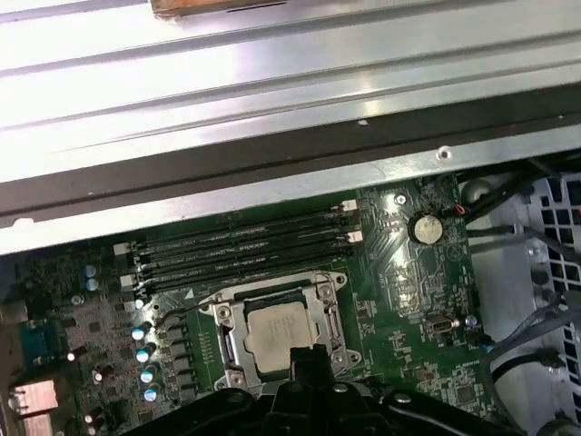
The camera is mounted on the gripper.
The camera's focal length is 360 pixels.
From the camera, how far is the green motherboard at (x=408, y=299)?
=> 25.3 centimeters or so.
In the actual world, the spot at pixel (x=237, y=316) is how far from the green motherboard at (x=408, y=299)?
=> Straight line: 11.9 centimeters.
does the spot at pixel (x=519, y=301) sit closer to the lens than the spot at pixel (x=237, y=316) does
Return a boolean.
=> False
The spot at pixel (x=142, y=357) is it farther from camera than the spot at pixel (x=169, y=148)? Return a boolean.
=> False
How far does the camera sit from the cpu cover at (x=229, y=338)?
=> Roughly 24.0 centimeters from the viewpoint.
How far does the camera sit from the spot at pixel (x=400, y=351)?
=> The camera is 25.3 centimeters from the spot at pixel (x=400, y=351).
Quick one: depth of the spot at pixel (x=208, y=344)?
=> Roughly 24.4 centimeters.
